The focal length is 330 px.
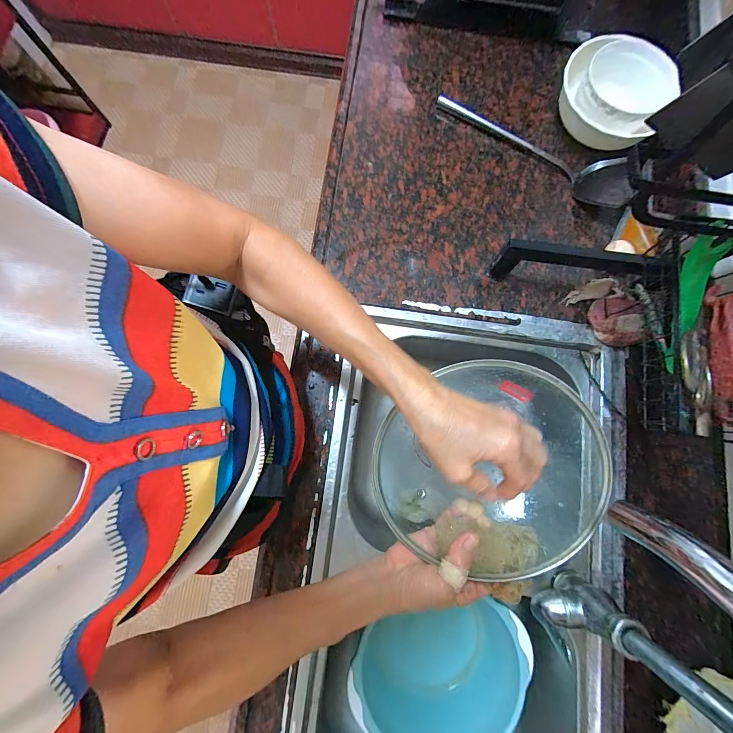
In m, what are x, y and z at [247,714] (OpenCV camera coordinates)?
(-0.156, 0.458, 0.438)

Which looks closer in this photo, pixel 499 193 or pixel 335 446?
pixel 335 446

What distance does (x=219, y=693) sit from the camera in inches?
11.01

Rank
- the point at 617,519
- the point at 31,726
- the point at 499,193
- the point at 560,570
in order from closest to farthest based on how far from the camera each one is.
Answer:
the point at 31,726, the point at 617,519, the point at 560,570, the point at 499,193

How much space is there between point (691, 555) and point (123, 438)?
343 mm

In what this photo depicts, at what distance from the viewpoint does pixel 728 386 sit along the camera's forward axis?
1.164ft

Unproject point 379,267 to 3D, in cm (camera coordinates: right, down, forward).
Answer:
(2.1, -16.5, 55.9)

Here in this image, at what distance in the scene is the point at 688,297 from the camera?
0.394 meters

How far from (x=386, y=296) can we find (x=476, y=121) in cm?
36.3

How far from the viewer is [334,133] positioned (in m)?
0.601

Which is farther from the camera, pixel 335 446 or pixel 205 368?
pixel 335 446

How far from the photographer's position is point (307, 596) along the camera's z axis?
0.325m

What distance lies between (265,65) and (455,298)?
1.756 m

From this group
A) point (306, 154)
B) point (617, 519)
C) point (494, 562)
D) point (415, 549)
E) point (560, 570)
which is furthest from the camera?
point (306, 154)

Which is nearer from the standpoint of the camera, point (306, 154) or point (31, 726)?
point (31, 726)

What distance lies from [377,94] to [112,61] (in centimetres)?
157.5

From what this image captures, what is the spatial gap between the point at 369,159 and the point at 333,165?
6.5 centimetres

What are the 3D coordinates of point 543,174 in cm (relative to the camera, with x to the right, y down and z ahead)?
(30.8, -33.4, 58.0)

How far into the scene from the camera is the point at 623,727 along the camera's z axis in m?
0.436

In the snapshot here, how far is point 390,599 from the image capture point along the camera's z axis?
0.312 metres

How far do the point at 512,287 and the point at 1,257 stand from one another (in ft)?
1.892

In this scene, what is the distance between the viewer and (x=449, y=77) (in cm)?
61.0

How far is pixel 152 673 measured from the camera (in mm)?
264
